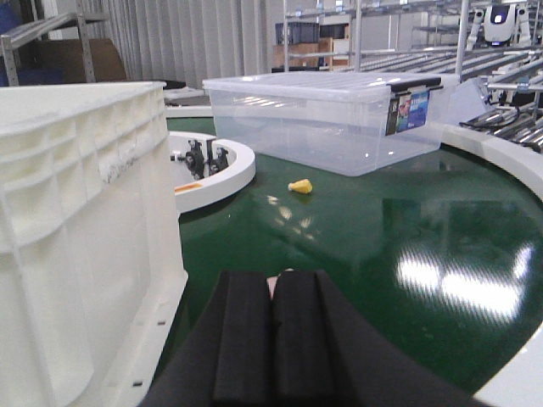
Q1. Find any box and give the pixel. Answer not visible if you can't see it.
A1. [76, 237]

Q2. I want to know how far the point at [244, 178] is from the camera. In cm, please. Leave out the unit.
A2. 78.9

